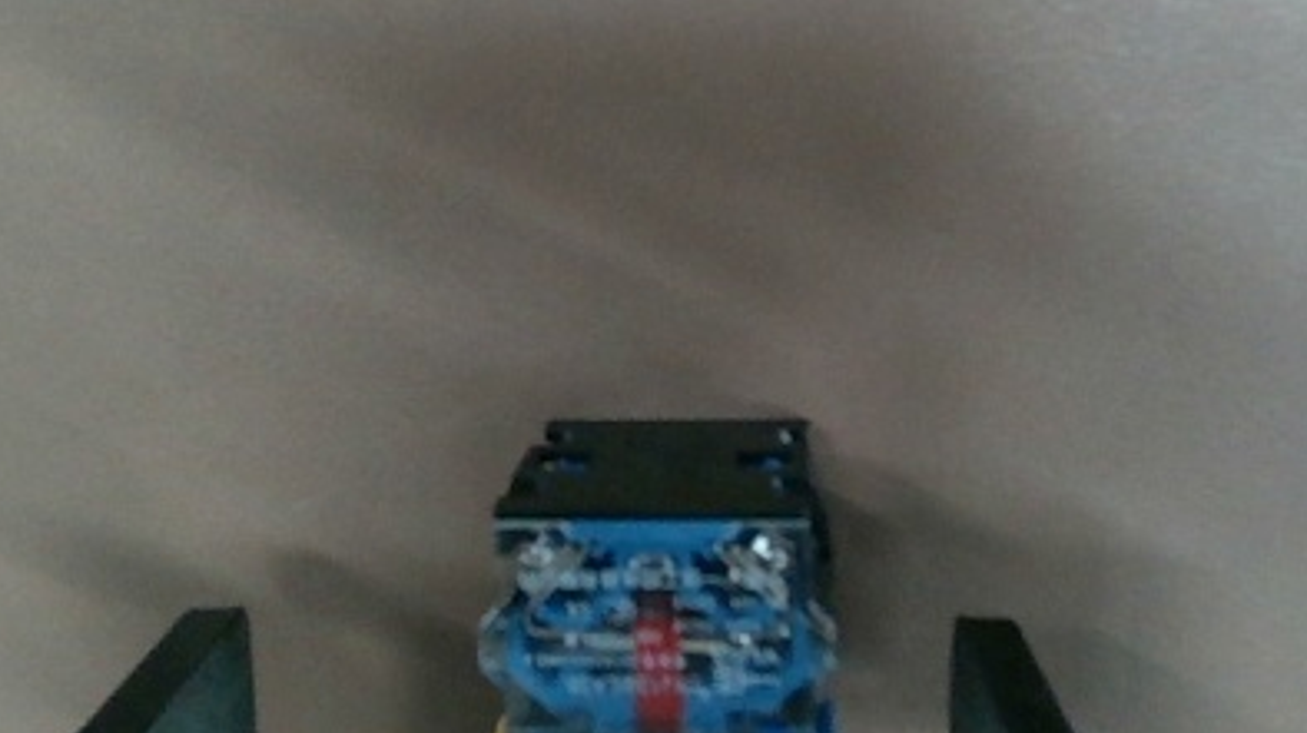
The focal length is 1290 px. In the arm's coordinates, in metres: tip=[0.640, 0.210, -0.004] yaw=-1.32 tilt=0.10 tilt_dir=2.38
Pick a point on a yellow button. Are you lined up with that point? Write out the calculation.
Yellow button: pixel (655, 661)
Spot straight below the gripper: (613, 654)
Gap right in the image ≈ 0.009 m
Gap up in the image ≈ 0.017 m
Image right, in the arm's axes = (cos(yaw), sin(yaw)) = (cos(-1.32), sin(-1.32)) = (0.248, -0.969)
Image up, in the arm's axes = (-sin(yaw), cos(yaw)) = (0.969, 0.248)
Move = gap right · image right + gap up · image up = 0.009 · (0.248, -0.969) + 0.017 · (0.969, 0.248) = (0.019, -0.005) m
New position = tip + move = (0.640, 0.210) + (0.019, -0.005) = (0.659, 0.205) m
Distance to move = √(0.019² + (-0.005)²) = 0.01965 m
Lined up (within 0.02 m)? 0.01965 < 0.02, so yes
